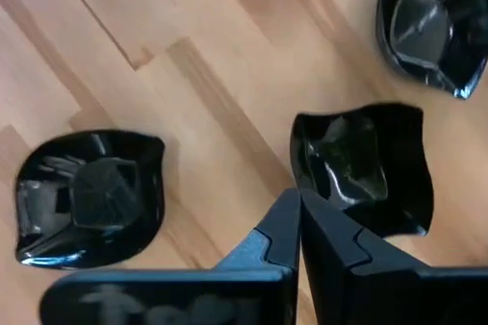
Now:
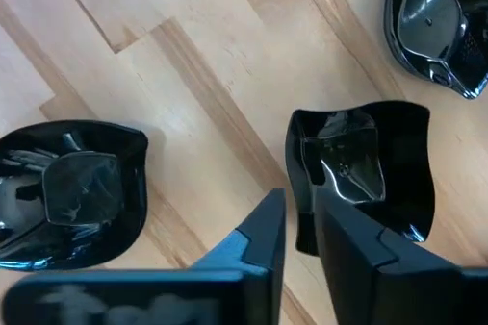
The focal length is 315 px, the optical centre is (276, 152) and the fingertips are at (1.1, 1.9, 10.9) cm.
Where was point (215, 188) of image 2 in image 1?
[225, 191]
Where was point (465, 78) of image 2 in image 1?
[456, 79]
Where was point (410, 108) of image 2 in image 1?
[404, 109]
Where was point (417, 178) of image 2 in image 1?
[416, 176]
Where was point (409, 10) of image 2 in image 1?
[400, 20]
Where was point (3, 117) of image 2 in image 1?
[35, 130]
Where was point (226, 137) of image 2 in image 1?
[235, 141]
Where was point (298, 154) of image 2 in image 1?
[302, 156]
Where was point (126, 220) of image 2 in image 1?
[145, 223]
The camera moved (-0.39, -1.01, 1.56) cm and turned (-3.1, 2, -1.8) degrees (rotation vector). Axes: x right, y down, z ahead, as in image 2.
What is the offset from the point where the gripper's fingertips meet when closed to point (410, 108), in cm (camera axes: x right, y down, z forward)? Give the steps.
Match in image 1: (404, 109)
Lens distortion: small
Without the rotation = (404, 109) rotated by (3.1, -2, 1.8) degrees = (394, 96)
Parallax in x = 394 − 410 = -16 px
Pixels from centre = 394 − 276 = 118 px
Depth = (focal length × move right − pixels from centre × move ahead) / parallax = (315 × (-0.39) − 118 × 1.56) / (-16) = (-122.85 − 184.08) / (-16) = -306.93 / (-16) = 19.2 cm
Right of the camera = (x − centre x) × depth / focal length = (410 − 276) × 19.2 / 315 = 8.2 cm
Down from the camera = (y − centre y) × depth / focal length = (108 − 152) × 19.2 / 315 = -2.7 cm
From the fingertips = (right, down, depth) − fingertips = (8.2, -2.7, 19.2) − (1.1, 1.9, 10.9) = (7.1, -4.6, 8.3) cm
Would the fingertips close on that exact spot? no
